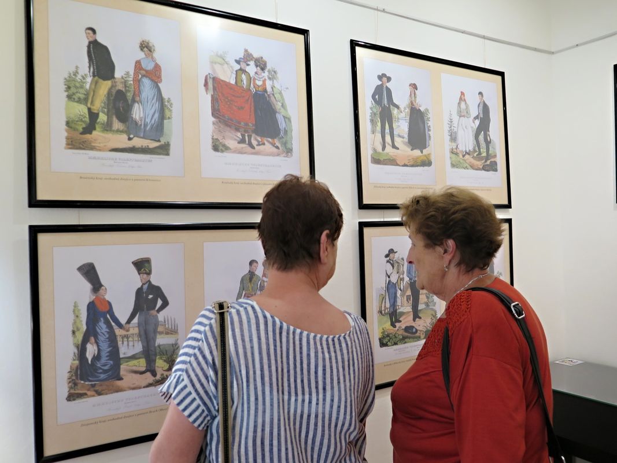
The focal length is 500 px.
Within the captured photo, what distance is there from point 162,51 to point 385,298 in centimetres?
131

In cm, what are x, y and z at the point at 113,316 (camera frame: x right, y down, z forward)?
(-61, 26, 155)

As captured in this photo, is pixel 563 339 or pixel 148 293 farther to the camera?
pixel 563 339

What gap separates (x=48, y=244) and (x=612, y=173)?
265cm

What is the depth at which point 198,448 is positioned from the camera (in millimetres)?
911

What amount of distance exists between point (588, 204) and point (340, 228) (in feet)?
7.22

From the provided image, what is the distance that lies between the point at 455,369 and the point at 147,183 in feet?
3.63

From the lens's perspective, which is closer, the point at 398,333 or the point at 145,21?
the point at 145,21

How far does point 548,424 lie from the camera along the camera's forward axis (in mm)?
1185

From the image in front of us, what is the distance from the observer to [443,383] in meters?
1.21

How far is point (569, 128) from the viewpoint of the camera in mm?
2801

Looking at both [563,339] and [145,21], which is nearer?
[145,21]

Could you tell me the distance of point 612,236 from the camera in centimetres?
262

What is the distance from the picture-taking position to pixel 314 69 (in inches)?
79.9

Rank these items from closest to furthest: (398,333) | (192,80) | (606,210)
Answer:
(192,80)
(398,333)
(606,210)

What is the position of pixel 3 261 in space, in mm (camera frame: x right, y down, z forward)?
(-875, 85, 1428)

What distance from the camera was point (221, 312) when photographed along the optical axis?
89 centimetres

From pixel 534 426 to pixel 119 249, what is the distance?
127 cm

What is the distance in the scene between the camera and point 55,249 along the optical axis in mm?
1484

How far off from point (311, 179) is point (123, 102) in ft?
2.85

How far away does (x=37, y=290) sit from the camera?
4.77ft

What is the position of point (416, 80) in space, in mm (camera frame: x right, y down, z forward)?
(499, -698, 2301)

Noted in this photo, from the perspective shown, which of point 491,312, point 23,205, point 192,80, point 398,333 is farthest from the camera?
point 398,333
